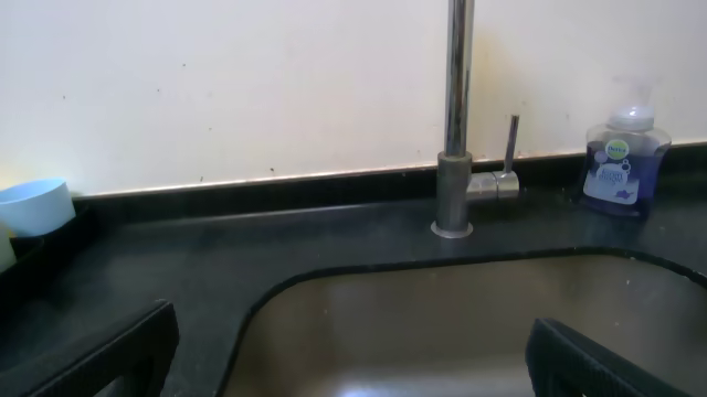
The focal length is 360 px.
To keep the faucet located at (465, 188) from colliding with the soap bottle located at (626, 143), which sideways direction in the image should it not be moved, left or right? right
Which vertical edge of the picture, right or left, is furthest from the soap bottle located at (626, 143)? left
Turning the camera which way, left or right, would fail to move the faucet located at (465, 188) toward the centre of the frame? left
